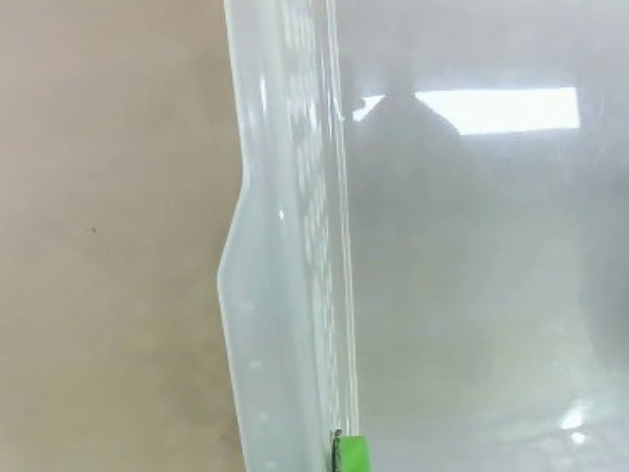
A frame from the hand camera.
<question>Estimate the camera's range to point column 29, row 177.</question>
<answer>about 18.3cm</answer>
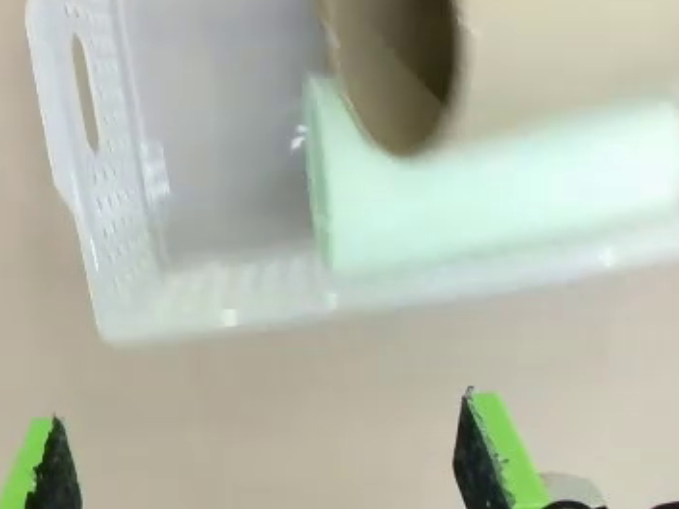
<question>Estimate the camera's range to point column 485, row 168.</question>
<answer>about 24.7cm</answer>
